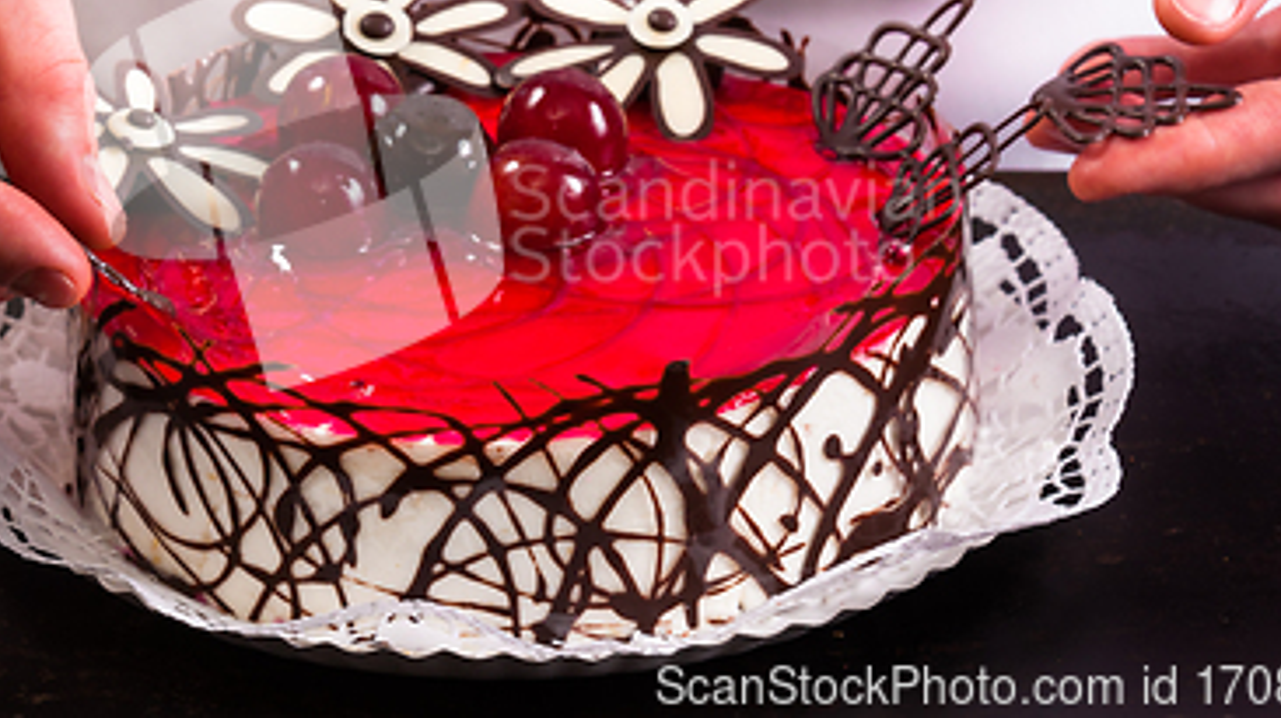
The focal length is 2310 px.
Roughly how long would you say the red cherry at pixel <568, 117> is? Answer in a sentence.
At its longest, the red cherry at pixel <568, 117> measures roughly 24 millimeters.

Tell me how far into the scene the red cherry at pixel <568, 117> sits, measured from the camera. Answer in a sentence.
The z-distance from the camera to the red cherry at pixel <568, 117> is 446 millimeters.

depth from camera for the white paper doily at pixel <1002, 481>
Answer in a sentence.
From the viewpoint of this photo, the white paper doily at pixel <1002, 481> is 432 millimeters away.

